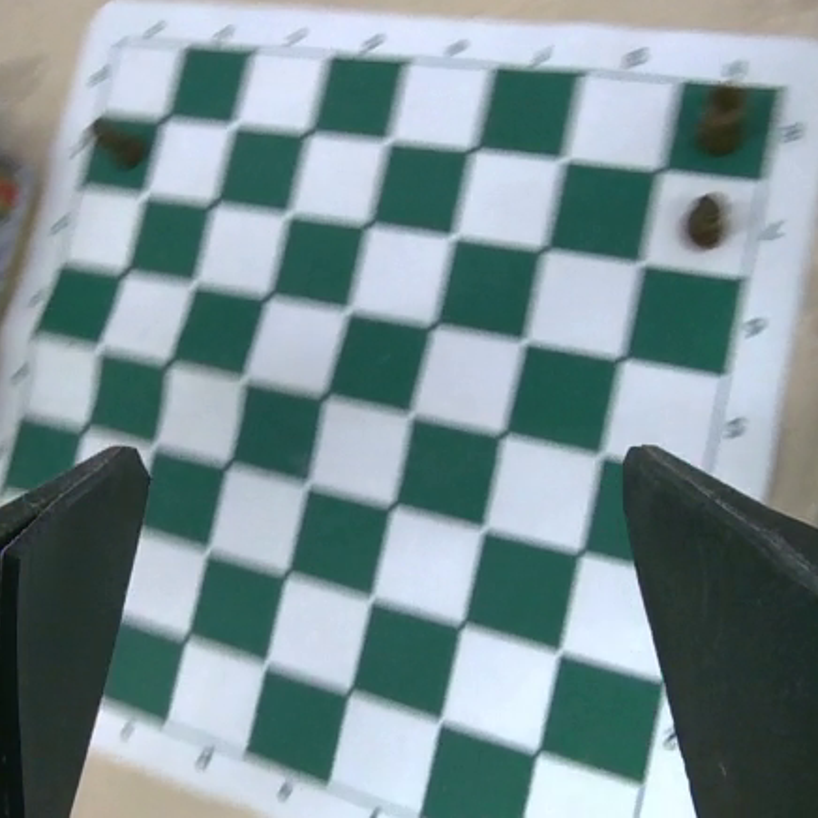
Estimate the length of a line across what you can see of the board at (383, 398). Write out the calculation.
Physical size ~ 33.6 cm
Opposite edges: (5, 326), (768, 472)
Apparent size = sqrt((768 - 5)**2 + (472 - 326)**2) = 777 px
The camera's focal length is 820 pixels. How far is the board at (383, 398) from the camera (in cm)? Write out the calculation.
Depth = focal length * physical size / apparent size = 820 * 33.6 / 777 = 35.5 cm
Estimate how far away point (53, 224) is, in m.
0.387
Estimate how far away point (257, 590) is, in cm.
33.4
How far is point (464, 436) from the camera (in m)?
0.318
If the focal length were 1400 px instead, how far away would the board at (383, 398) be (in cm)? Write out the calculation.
Depth = focal length * physical size / apparent size = 1400 * 33.6 / 777 = 60.5 cm
